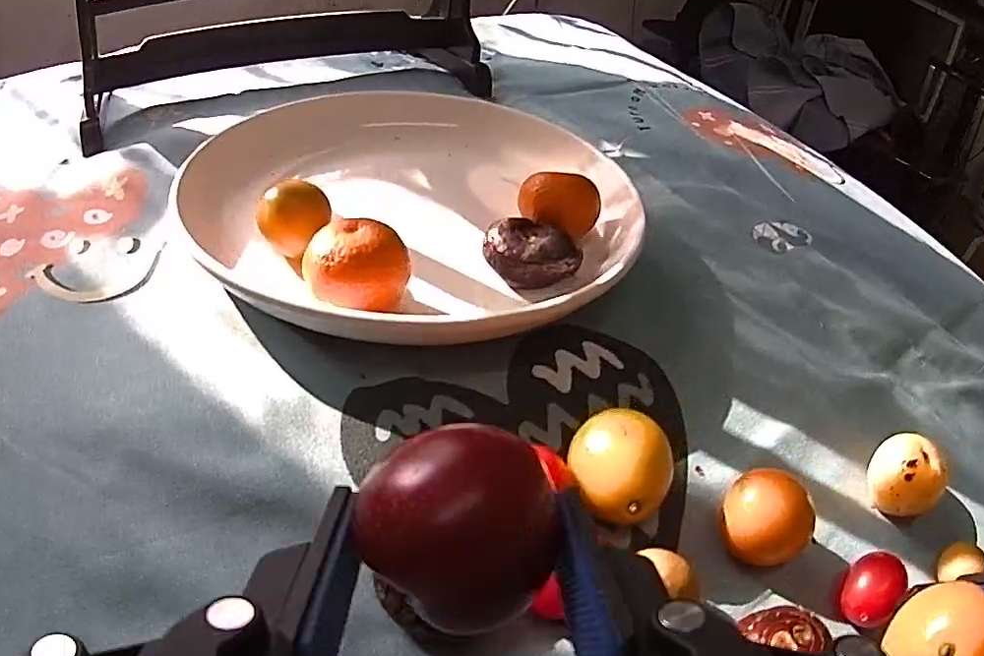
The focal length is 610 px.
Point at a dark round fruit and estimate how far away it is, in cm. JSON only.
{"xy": [456, 519], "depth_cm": 9.7}
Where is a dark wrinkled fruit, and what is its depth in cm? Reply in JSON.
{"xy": [527, 253], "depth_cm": 27.7}
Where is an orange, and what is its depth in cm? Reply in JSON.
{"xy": [357, 262], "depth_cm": 23.9}
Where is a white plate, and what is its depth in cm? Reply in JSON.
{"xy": [434, 168], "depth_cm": 38.2}
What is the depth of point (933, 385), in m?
0.277
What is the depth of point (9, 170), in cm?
34.5
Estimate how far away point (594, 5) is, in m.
1.212
